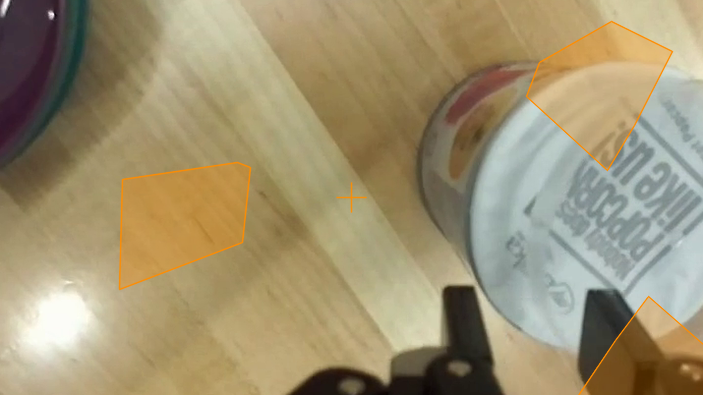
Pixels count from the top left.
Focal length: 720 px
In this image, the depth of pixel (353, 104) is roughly 26.3 centimetres.
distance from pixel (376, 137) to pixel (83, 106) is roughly 10.1 centimetres
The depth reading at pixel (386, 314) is 27.8 centimetres.
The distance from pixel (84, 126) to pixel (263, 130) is 6.1 centimetres.
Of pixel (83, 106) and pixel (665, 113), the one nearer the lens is pixel (665, 113).
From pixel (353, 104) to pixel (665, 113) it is 12.0 centimetres.
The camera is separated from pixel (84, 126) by 26.1 centimetres.
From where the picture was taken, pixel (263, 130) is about 26.3 centimetres away.
